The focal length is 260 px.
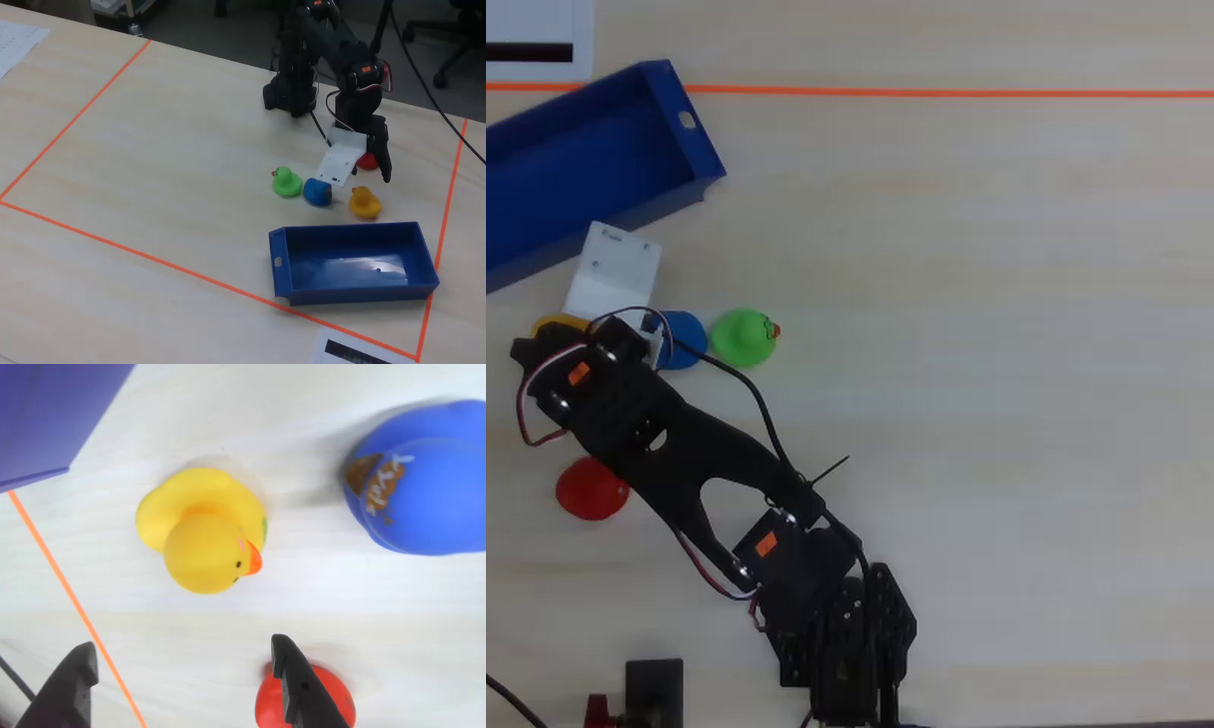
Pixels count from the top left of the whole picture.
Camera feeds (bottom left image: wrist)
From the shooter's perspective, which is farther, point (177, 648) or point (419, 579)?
point (177, 648)

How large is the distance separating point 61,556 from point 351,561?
197 millimetres

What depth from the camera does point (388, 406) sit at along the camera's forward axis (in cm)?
11.2

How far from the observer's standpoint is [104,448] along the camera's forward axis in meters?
0.157

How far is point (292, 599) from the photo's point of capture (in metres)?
0.156

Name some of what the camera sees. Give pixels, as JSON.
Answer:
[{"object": "blue duck", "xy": [420, 478]}, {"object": "red duck", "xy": [312, 702]}]

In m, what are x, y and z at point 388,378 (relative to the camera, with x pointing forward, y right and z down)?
(0.108, 0.069, -0.076)

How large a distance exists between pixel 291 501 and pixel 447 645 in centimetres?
11.1

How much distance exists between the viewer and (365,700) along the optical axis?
0.167 m

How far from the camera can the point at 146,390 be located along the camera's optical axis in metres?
0.139

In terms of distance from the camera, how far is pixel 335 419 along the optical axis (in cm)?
12.0

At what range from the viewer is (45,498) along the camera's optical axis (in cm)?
18.4

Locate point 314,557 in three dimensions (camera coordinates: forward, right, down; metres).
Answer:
(0.144, 0.051, -0.003)

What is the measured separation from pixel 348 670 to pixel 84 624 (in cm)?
19.6

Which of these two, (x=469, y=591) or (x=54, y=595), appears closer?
(x=469, y=591)

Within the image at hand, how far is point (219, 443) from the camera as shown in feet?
0.454

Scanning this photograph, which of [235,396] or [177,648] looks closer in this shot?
[235,396]
